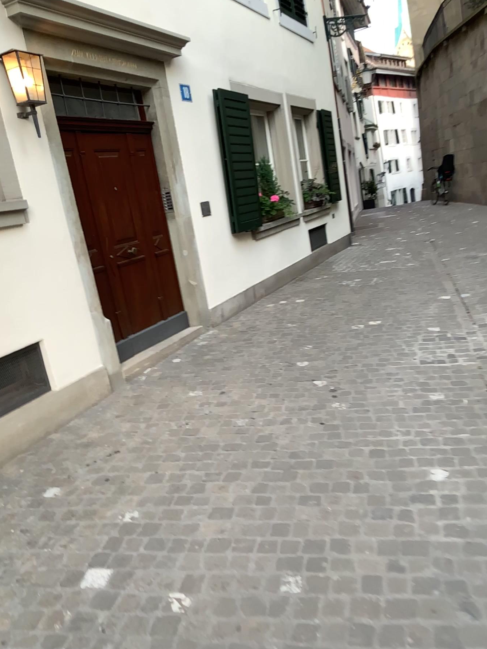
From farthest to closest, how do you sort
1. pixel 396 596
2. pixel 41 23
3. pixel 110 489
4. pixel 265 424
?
pixel 41 23 → pixel 265 424 → pixel 110 489 → pixel 396 596

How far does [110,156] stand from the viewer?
4.93 meters

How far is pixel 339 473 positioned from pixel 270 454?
437 mm

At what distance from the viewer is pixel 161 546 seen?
2.46m

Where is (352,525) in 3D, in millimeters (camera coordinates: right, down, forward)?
(458, 841, 2420)

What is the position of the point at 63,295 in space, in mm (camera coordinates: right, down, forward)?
(-1259, -199, 4088)

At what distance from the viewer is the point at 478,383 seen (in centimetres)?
371

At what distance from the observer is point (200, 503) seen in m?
2.75

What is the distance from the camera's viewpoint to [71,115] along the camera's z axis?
15.0 ft

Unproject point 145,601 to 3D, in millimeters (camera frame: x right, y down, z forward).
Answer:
(-364, 1030, 2153)

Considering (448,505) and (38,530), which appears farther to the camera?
(38,530)

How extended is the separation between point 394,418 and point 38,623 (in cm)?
212

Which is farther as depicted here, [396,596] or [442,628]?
[396,596]

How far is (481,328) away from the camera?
4802 mm

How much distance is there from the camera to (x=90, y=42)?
4.51m

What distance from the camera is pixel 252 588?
2139 millimetres

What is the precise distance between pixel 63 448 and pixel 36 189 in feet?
5.69

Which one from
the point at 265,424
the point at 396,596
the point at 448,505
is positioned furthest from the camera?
the point at 265,424

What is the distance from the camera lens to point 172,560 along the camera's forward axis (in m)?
2.36

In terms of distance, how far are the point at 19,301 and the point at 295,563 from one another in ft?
8.08

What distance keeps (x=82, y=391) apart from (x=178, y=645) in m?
2.54

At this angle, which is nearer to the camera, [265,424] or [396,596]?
[396,596]

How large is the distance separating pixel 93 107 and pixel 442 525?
408cm
